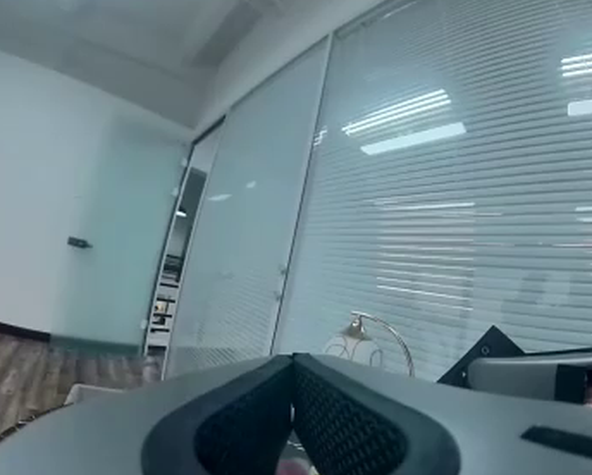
Depth check: which is nearer the camera, the spot at pixel (154, 57) or the spot at pixel (331, 322)? Tell me briefly. Going with the spot at pixel (331, 322).
How far is the spot at pixel (358, 102) from me, looking through this camera, in millimeters? Tell me briefly. 892 mm, roughly.
Farther one, the spot at pixel (326, 207) or the spot at pixel (85, 23)? Tell me briefly. the spot at pixel (85, 23)
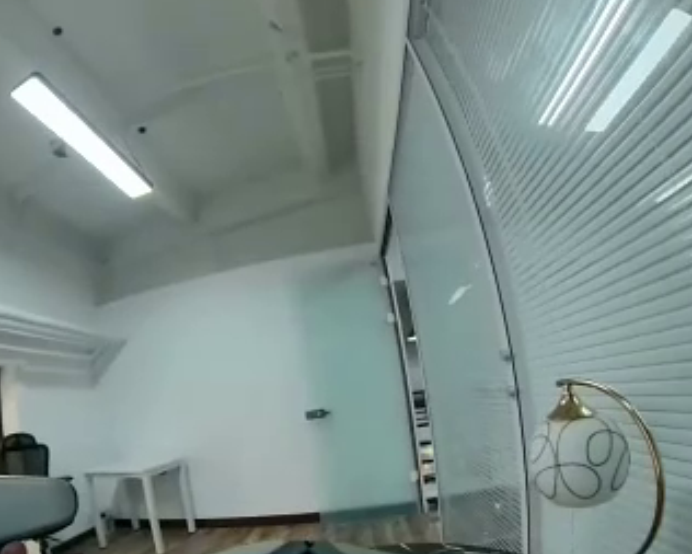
Depth check: which is nearer the camera, the spot at pixel (104, 270) or the spot at pixel (358, 506)? Tell me briefly. Going with the spot at pixel (358, 506).
How far is the spot at pixel (51, 371) from me, looking through this camera, in millimeters? Tell me briefly. 2454 mm, roughly.
Farther one, the spot at pixel (550, 513) or the spot at pixel (312, 259)? Tell me briefly. the spot at pixel (312, 259)
